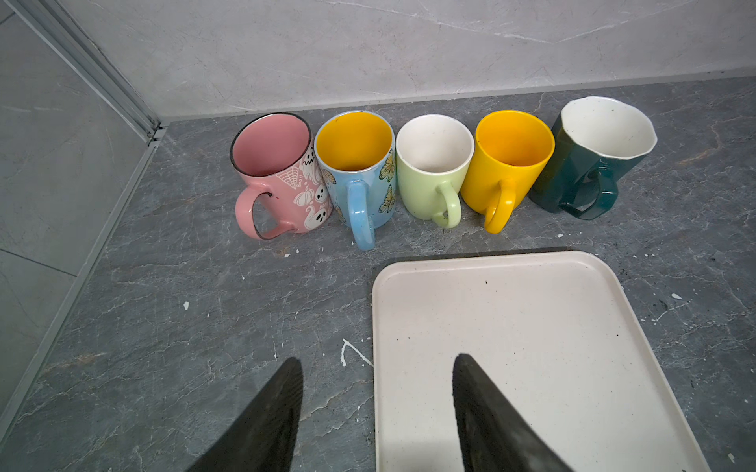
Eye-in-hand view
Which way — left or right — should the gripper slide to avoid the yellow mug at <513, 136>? left
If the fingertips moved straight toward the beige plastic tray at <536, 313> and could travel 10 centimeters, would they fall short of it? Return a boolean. true
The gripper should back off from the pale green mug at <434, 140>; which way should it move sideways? left
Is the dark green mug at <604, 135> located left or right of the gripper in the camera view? right
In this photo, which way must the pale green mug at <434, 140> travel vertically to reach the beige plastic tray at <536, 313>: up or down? down
